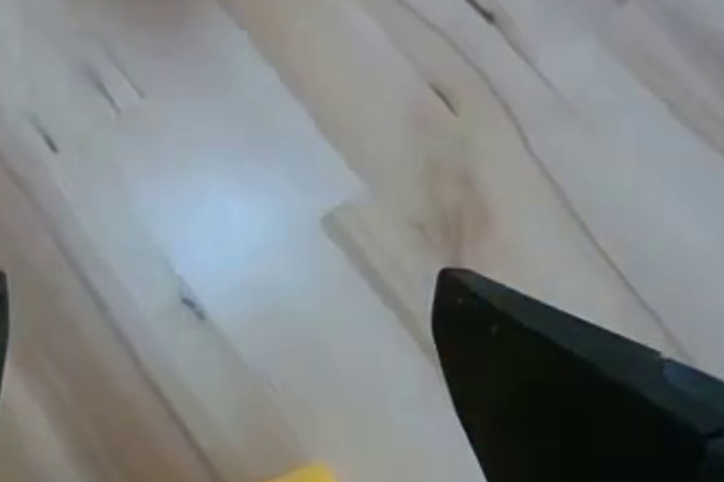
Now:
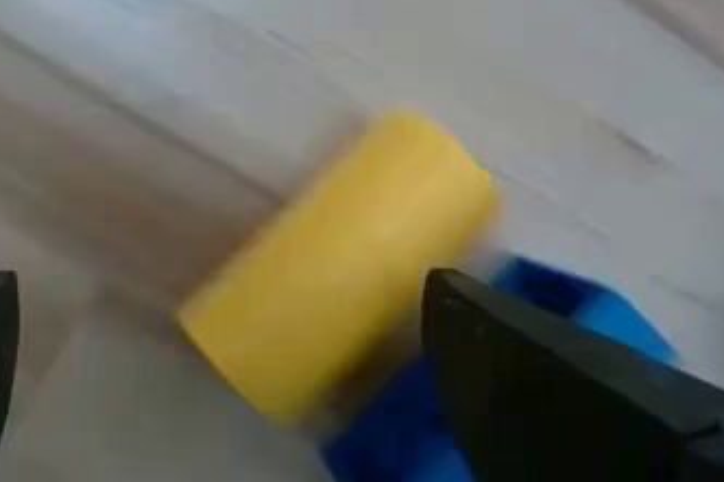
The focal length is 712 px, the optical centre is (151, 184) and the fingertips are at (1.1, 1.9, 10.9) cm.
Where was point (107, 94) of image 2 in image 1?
[150, 376]
